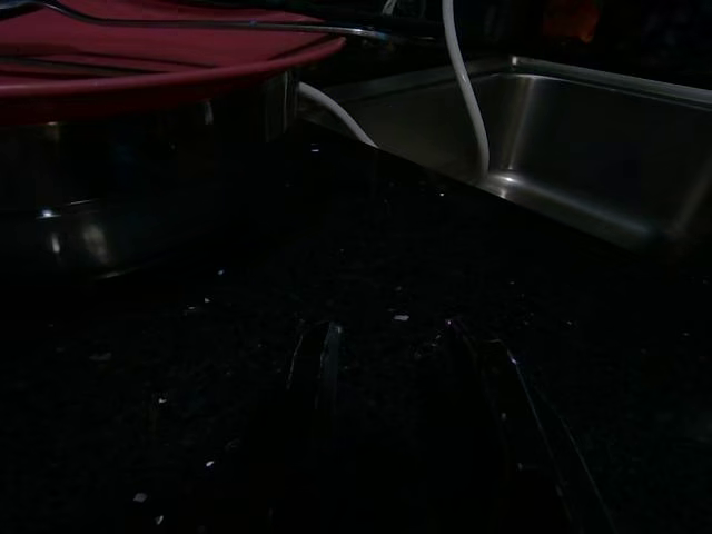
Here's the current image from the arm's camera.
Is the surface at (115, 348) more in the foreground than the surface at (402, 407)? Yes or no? No
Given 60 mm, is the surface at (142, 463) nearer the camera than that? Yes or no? No
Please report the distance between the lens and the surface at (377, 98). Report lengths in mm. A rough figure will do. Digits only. 507
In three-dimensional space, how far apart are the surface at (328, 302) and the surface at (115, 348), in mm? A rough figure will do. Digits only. 72
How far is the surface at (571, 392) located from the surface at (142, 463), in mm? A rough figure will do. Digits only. 121
